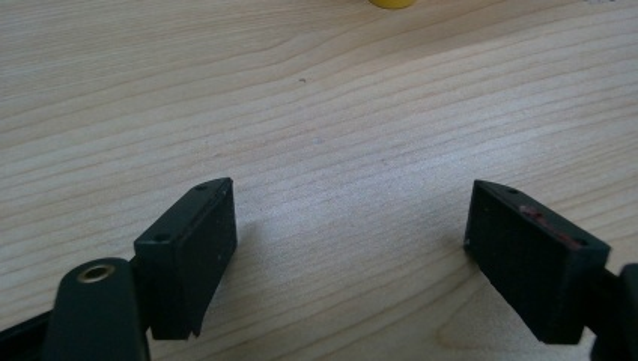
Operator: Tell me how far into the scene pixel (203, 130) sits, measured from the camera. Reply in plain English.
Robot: That's 12.5 cm.
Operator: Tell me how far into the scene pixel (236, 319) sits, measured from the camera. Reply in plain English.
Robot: That's 9.5 cm.
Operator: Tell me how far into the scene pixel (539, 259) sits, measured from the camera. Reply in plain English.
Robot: That's 6.6 cm.
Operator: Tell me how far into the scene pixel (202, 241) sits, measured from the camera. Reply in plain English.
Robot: That's 7.1 cm.
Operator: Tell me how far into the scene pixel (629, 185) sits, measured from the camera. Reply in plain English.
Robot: That's 11.2 cm.
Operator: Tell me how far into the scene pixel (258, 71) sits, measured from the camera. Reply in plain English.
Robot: That's 13.8 cm.
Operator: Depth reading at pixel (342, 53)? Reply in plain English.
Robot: 14.2 cm, roughly.
